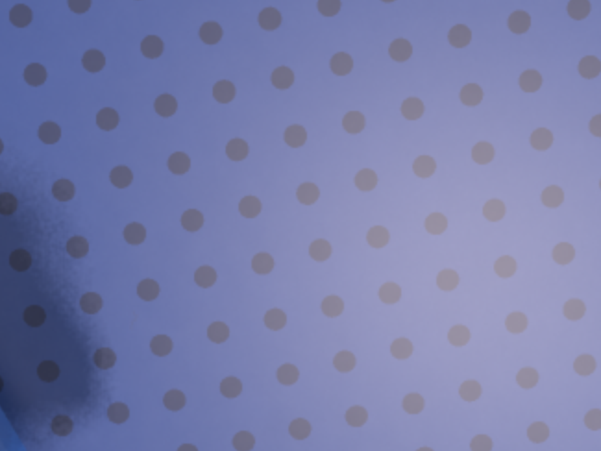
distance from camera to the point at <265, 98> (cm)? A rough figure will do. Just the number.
23
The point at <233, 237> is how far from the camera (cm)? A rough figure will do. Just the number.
23
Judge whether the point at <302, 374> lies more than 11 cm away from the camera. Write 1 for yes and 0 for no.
1
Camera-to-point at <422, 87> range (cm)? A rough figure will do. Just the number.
24
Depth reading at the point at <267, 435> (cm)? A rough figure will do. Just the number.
24
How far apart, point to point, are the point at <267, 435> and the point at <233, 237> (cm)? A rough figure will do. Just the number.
5
